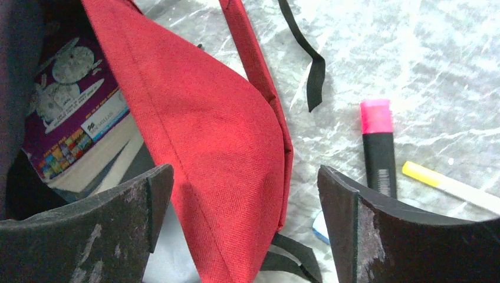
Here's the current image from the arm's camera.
Q1. To bring the black strap at (316, 71) to the yellow pen at (447, 187), should the robot move it toward the left or the right side of the image?
A: right
B: left
A1. A: right

Q2. To get to the pink highlighter at (377, 147), must the book at (70, 106) move right or left in the picture?
A: left
B: right
A2. B: right

Q3. fingertips past the black strap at (316, 71) after moving the gripper 6.1 centimeters forward?
A: No
B: Yes
A3. A: No

Q4. With the book at (70, 106) as the reference, is the yellow pen at (447, 187) down or up on screen?
A: up
B: down
A4. B: down

Q5. Would the gripper fingertips undershoot the pink highlighter at (377, 147) given a forward move of 9.3 centimeters?
A: Yes
B: No
A5. B: No

Q6. Down or up: in the picture, where is the black strap at (316, 71) compared with the yellow pen at (447, 187)?
A: up
B: down
A6. A: up

